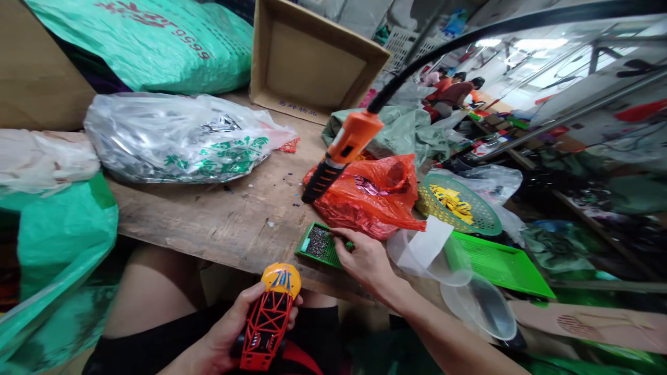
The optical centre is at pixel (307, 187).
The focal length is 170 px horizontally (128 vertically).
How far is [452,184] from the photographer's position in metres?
0.602

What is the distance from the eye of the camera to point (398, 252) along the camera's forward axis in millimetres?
402

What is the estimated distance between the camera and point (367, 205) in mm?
339

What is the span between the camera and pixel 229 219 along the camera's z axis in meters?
0.335

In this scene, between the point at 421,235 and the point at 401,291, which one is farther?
the point at 421,235

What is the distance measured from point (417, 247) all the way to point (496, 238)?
21.13 inches

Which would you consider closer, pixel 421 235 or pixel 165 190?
pixel 165 190

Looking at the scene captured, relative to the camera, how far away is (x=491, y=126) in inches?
81.48

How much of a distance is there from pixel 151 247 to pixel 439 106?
372.0cm

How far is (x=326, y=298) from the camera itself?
1.284 feet

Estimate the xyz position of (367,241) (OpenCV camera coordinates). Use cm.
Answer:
(9.9, 11.7, 27.2)

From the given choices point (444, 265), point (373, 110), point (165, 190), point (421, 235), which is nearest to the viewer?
point (373, 110)

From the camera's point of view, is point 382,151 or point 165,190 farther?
point 382,151

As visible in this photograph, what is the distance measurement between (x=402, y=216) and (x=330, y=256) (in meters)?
0.198

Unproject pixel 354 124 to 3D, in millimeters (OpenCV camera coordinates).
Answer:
(41, -73, 143)

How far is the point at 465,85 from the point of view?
99.61 inches

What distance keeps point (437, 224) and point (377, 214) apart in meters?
0.201

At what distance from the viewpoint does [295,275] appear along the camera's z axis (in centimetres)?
27.8

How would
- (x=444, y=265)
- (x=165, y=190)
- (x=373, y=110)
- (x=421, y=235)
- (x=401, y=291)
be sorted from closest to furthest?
(x=373, y=110), (x=401, y=291), (x=165, y=190), (x=421, y=235), (x=444, y=265)

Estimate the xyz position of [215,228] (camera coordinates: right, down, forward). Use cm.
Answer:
(-17.7, 10.2, 31.7)

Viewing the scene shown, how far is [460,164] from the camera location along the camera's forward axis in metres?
0.870

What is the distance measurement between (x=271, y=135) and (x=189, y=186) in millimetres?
235

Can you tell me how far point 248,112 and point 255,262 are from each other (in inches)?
17.47
